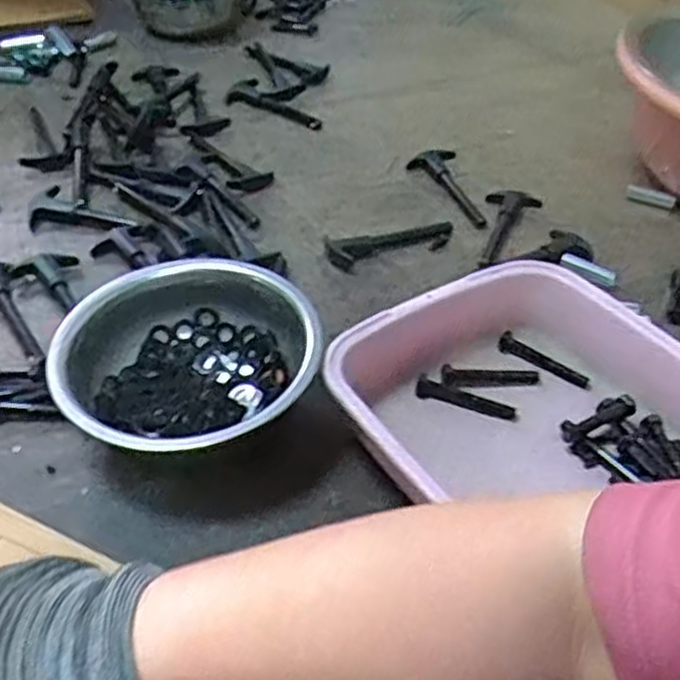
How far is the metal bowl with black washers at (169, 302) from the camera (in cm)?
52.7
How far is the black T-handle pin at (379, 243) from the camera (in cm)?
72.8
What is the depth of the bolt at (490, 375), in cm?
58.6
